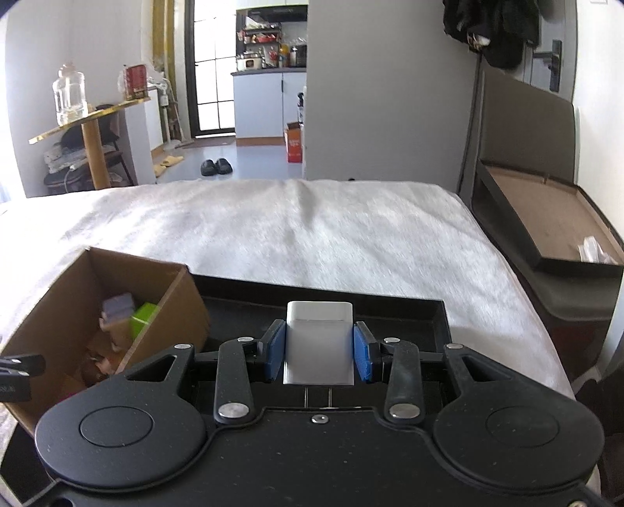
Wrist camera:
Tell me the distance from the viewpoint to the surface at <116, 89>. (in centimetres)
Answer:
approx. 114.7 centimetres
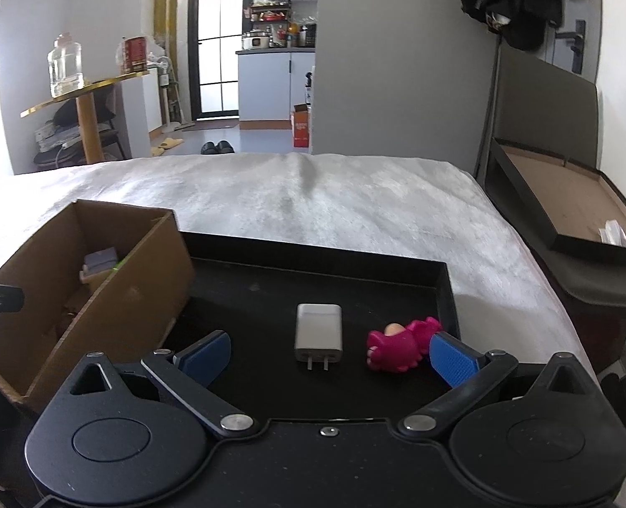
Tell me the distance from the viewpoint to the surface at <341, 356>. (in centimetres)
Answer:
approx. 23.4 centimetres
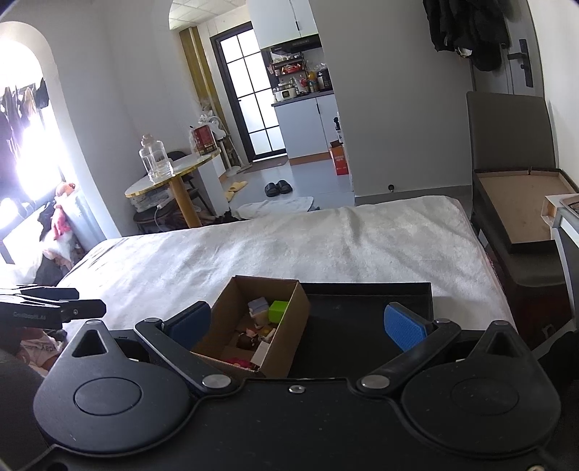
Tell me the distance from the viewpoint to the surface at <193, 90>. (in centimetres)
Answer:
approx. 282.0 centimetres
